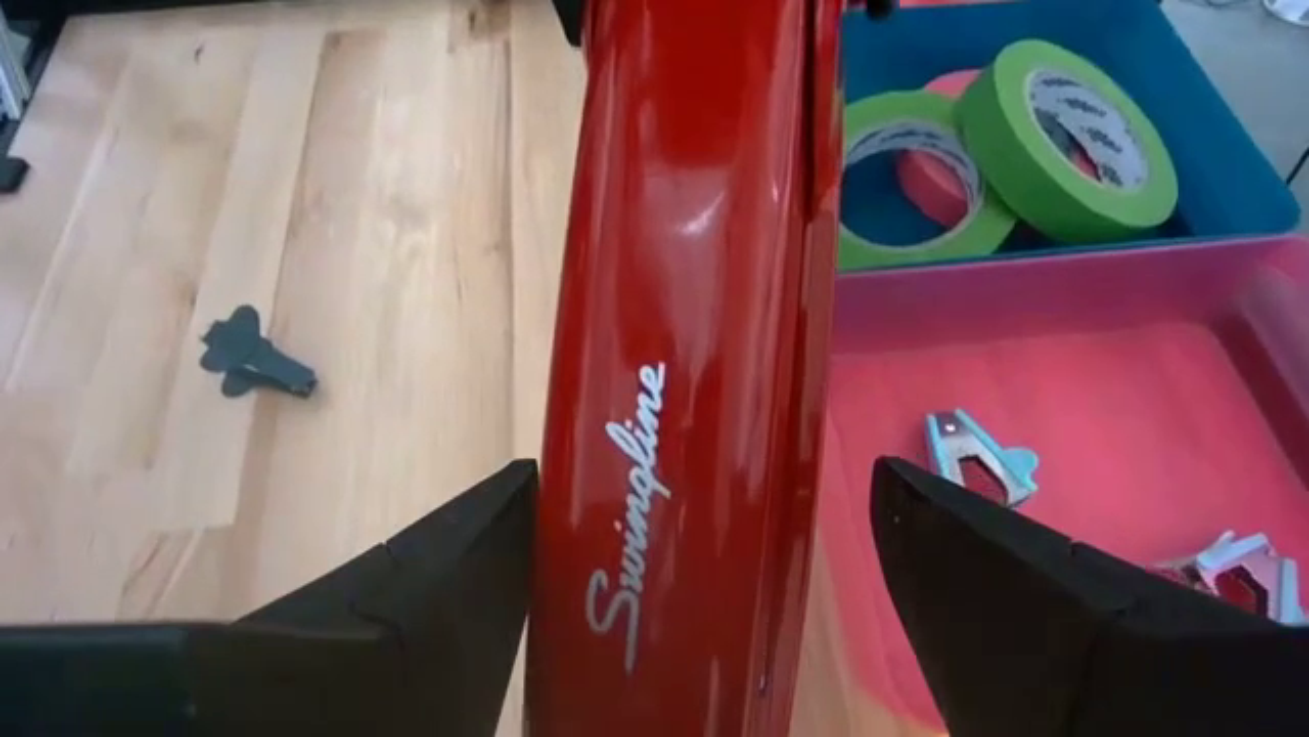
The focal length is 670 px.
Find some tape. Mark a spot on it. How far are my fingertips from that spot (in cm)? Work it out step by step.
Where the fingertips would meet: pixel (714, 487), depth ≈ 10.9 cm
Tape: pixel (1044, 91), depth ≈ 35.1 cm
Forward = object depth - fingertip depth = 35.1 - 10.9 = 24.2 cm
Right of the fingertips ≈ 20.1 cm
Down from the fingertips ≈ -17.0 cm
Straight-line distance = √(forward² + right² + down²) = √(24.2² + 20.1² + (-17.0)²) = 35.8 cm
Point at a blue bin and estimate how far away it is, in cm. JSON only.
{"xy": [937, 39], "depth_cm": 39.6}
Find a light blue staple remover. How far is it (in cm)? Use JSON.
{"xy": [962, 441], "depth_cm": 31.8}
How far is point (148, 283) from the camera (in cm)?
38.6
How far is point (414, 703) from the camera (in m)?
0.06
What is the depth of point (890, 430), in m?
0.34
